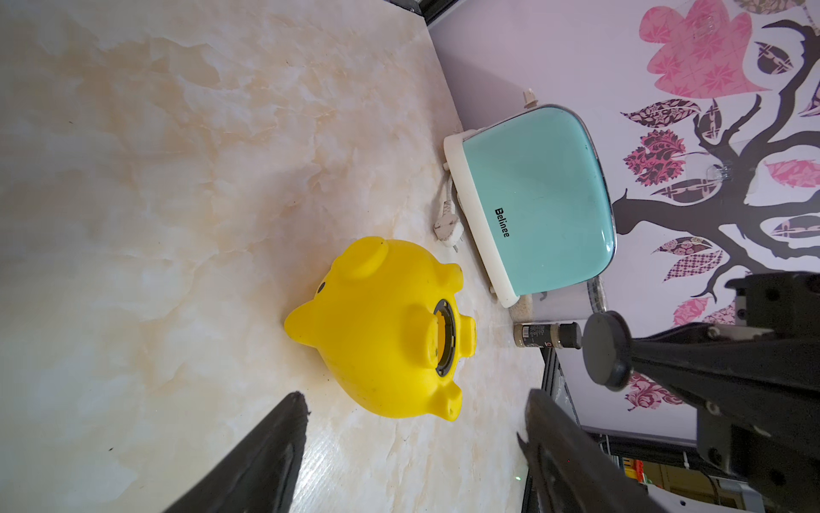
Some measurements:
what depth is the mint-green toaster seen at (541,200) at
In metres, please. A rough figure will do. 0.41 m.
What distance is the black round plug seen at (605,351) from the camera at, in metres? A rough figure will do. 0.15 m.
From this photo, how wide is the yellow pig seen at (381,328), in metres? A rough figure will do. 0.11 m.
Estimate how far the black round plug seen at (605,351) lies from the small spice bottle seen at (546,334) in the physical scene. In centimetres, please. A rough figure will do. 40 cm.
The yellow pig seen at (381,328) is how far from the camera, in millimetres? 164 mm.
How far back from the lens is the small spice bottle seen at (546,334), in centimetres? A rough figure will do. 51 cm.
